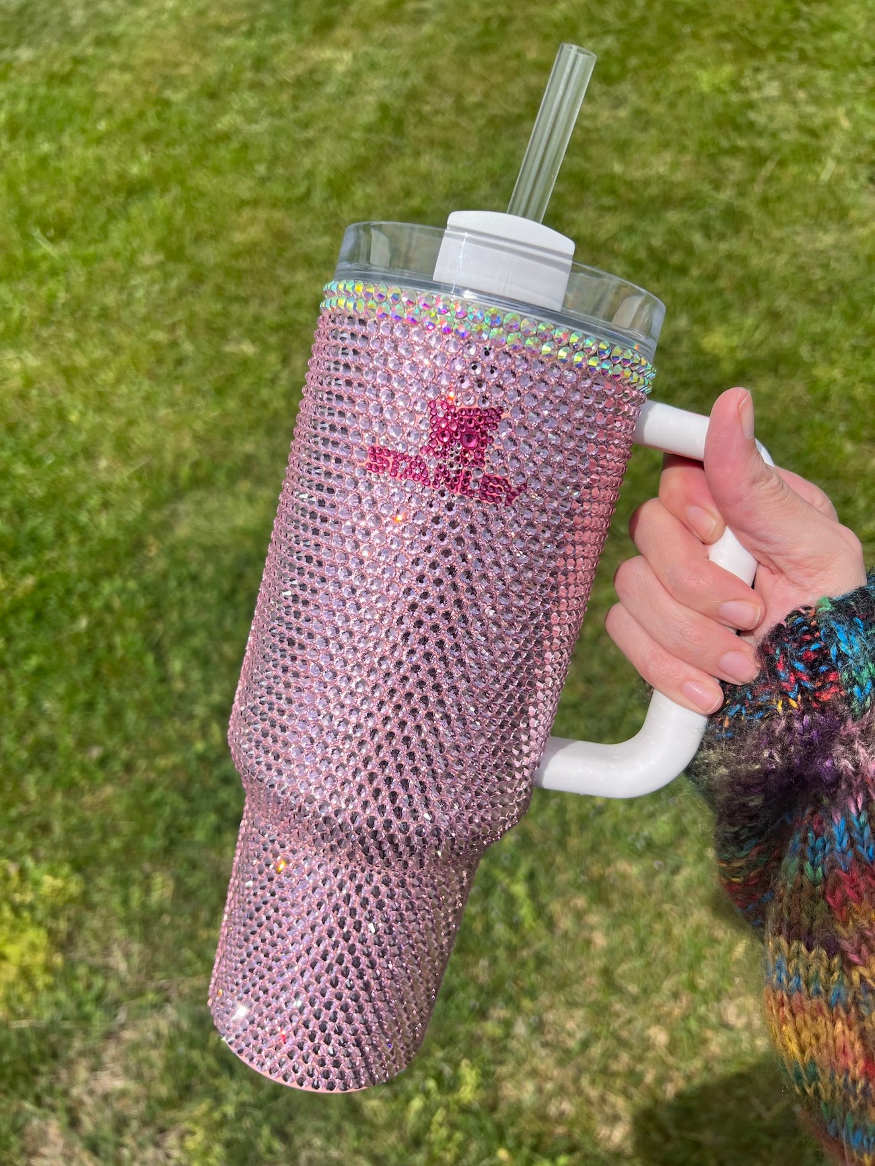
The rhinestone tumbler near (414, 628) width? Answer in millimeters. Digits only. 88
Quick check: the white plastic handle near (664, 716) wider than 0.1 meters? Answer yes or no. No.
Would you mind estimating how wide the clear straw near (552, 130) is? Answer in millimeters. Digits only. 11
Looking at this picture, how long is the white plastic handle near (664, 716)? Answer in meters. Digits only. 0.125
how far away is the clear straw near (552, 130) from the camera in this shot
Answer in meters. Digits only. 0.381
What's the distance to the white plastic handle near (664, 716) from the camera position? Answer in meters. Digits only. 0.420
